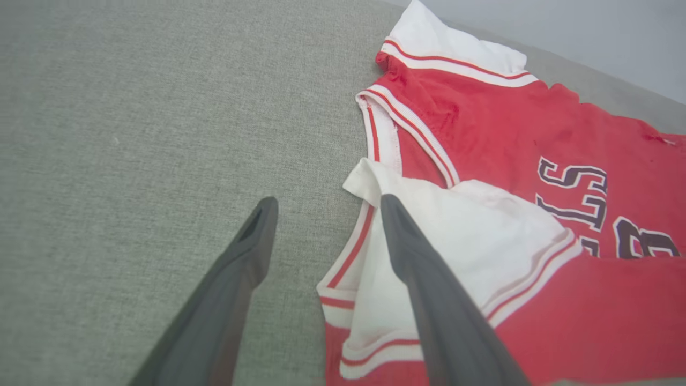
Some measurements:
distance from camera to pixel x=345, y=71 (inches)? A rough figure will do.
about 9 in

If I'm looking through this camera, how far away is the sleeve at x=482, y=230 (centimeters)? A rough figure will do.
about 14 cm

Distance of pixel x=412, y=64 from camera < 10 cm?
nope

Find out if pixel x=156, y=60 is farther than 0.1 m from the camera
yep

